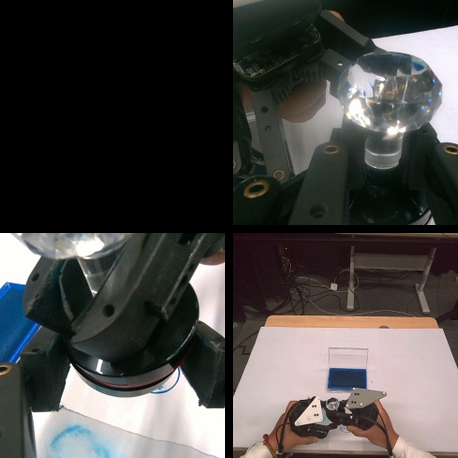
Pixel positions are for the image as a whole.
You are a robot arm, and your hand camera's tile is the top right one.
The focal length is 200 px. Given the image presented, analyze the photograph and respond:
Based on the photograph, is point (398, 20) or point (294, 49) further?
point (398, 20)

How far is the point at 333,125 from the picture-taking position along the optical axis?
254 mm

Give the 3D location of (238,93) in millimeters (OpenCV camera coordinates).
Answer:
(-60, -11, 120)

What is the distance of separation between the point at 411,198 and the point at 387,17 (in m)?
1.090

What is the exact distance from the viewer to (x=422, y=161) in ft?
0.256

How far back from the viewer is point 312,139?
24.2 centimetres

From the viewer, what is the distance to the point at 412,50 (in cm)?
38.0

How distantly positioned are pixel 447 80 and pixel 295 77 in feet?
0.876

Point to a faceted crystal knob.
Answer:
(392, 92)

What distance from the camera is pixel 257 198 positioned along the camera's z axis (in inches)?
2.15

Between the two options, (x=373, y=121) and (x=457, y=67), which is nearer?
(x=373, y=121)

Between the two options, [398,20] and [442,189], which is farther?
[398,20]

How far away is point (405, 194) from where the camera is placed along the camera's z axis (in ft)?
0.277

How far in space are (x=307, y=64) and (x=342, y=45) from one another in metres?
0.024

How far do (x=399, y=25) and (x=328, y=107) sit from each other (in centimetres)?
98.5

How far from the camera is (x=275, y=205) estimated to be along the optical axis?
0.055 meters

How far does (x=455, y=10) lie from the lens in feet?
3.907

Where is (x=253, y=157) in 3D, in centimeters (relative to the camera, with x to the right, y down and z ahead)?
(-4.6, 2.3, 10.7)
